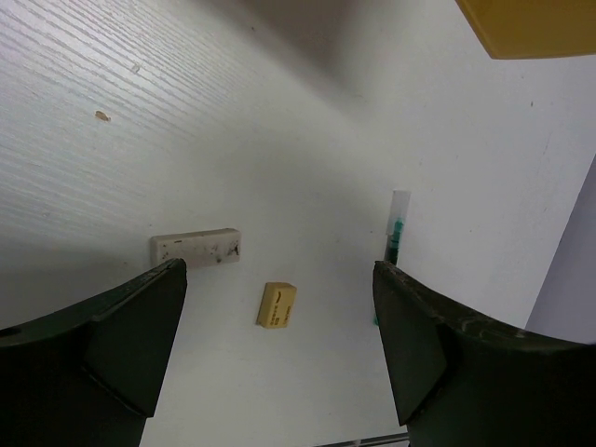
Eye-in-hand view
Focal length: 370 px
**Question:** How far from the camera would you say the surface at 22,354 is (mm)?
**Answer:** 61 mm

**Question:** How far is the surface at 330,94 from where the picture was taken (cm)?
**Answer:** 26.6 cm

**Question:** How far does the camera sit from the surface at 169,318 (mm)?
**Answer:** 131 mm

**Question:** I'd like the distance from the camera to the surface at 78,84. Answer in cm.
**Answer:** 17.0 cm

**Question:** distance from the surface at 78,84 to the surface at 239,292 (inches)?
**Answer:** 6.2 in

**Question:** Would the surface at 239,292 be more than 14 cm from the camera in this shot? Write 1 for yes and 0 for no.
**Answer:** 1

